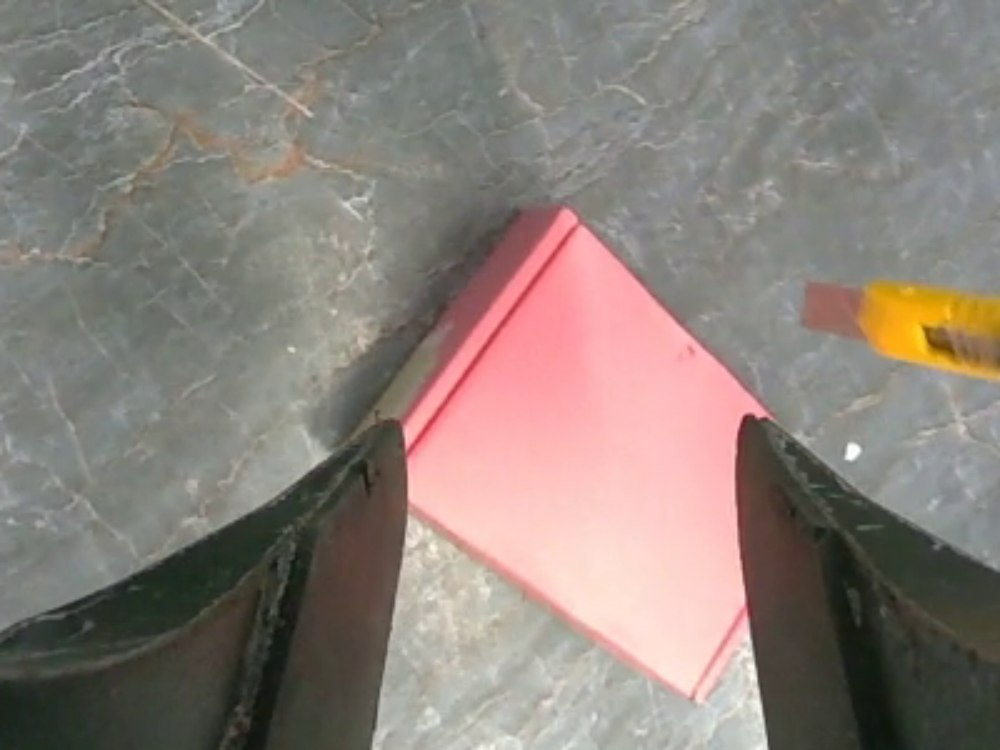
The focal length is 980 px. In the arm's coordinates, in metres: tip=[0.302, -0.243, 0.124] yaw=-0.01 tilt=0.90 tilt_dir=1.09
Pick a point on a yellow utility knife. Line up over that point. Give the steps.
Yellow utility knife: at (948, 331)
Where the gripper would land: (347, 363)
Error right in the picture ≈ 0.107 m
Error up in the picture ≈ 0.010 m
Picture right, in the arm's axes = (cos(yaw), sin(yaw)) = (cos(-0.01), sin(-0.01)) = (1.000, -0.010)
Picture up, in the arm's axes = (-sin(yaw), cos(yaw)) = (0.010, 1.000)
Move = error right · picture right + error up · picture up = 0.107 · (1.000, -0.010) + 0.010 · (0.010, 1.000) = (0.107, 0.009) m
New position = tip + move = (0.302, -0.243) + (0.107, 0.009) = (0.409, -0.234) m
Length of the move = √(0.107² + 0.009²) = 0.107 m
Lined up already (within 0.02 m)? 0.107 ≥ 0.02, so no
